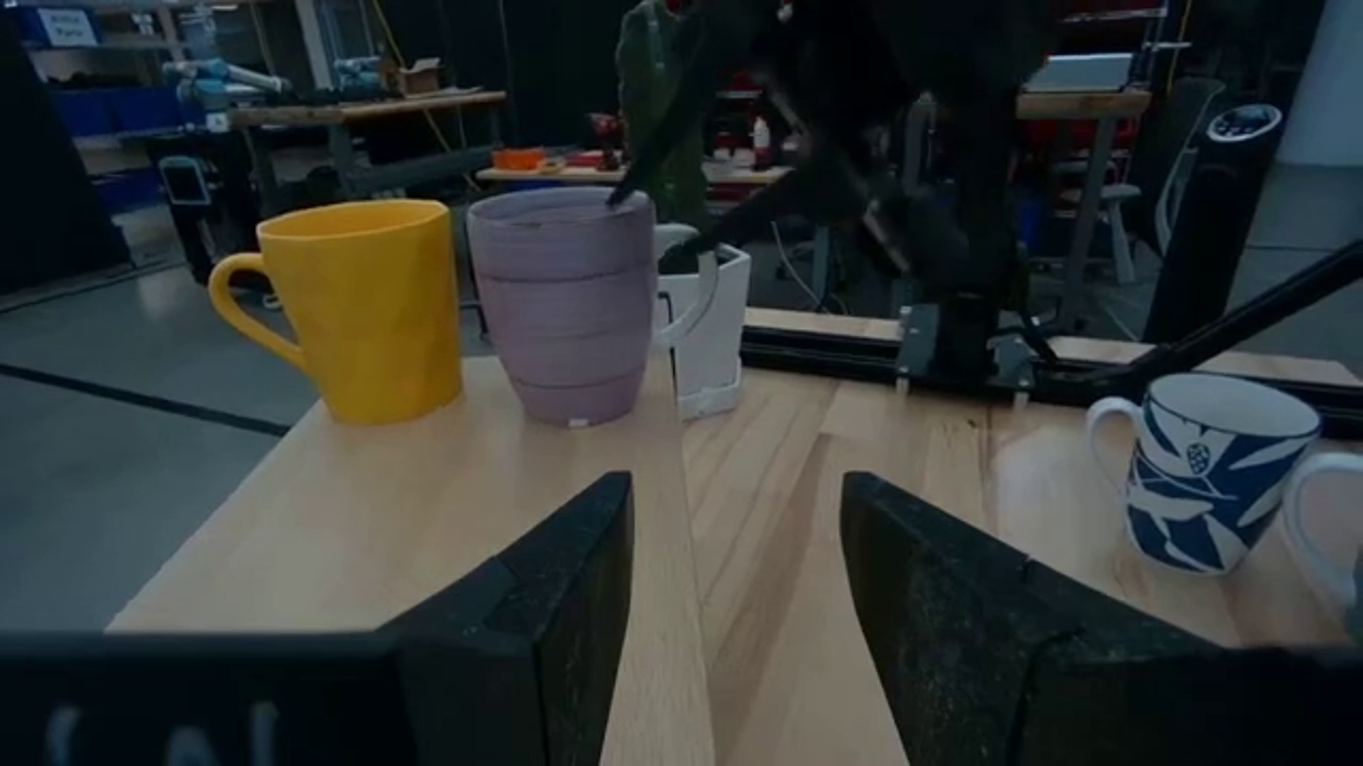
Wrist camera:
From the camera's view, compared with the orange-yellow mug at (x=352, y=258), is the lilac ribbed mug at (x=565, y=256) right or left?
Right
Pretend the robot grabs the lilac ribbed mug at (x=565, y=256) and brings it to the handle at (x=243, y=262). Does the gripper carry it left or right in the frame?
Left
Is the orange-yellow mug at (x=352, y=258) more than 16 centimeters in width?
No
